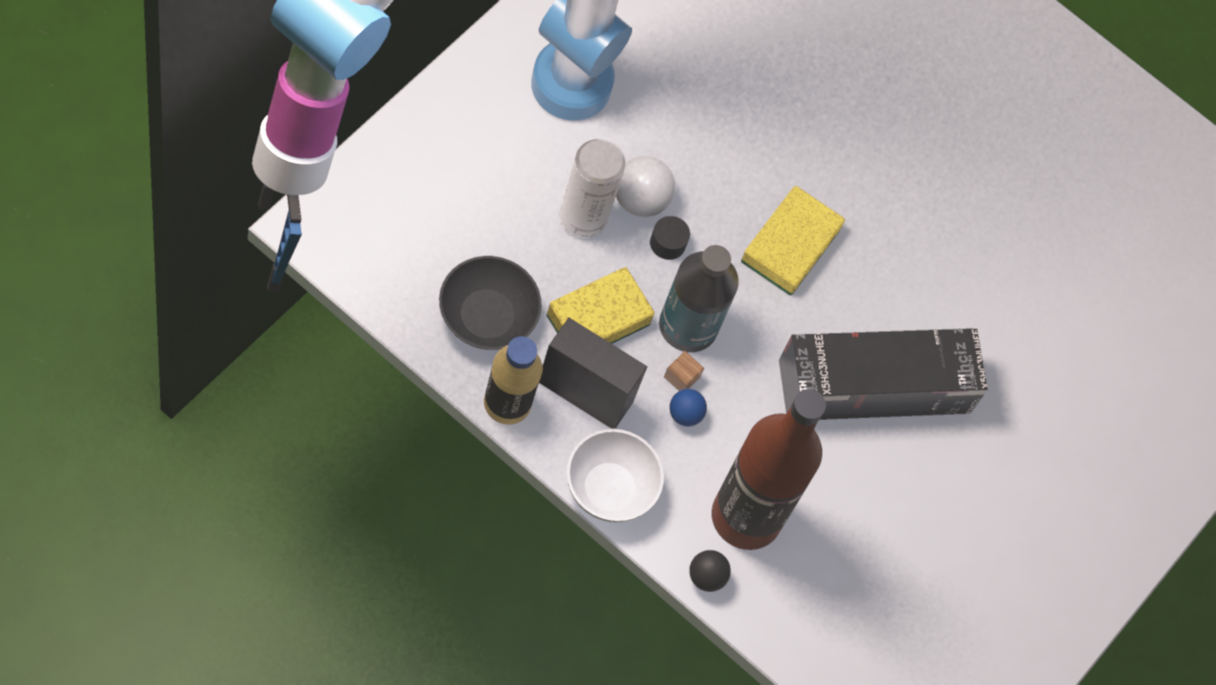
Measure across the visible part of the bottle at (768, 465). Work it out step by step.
Actual size ≈ 7.4 cm
Edges: (740, 448), (806, 487)
Size in pixels = √((806 − 740)² + (487 − 448)²) = 77 px
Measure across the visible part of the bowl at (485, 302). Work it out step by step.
Actual size ≈ 10.4 cm
Edges: (444, 322), (533, 281)
Size in pixels = √((533 − 444)² + (322 − 281)²) = 98 px
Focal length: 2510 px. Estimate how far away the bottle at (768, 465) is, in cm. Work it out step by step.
Depth = focal length × actual size / size in pixels = 2510 × 7.4 / 77 = 241.2 cm
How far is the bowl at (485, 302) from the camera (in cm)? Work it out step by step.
Depth = focal length × actual size / size in pixels = 2510 × 10.4 / 98 = 266.4 cm
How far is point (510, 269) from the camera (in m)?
2.656
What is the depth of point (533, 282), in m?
2.645
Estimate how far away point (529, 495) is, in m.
3.344
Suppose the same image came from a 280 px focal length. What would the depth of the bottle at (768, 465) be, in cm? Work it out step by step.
Depth = focal length × actual size / size in pixels = 280 × 7.4 / 77 = 26.9 cm
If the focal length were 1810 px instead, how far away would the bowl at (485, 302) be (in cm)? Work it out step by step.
Depth = focal length × actual size / size in pixels = 1810 × 10.4 / 98 = 192.1 cm
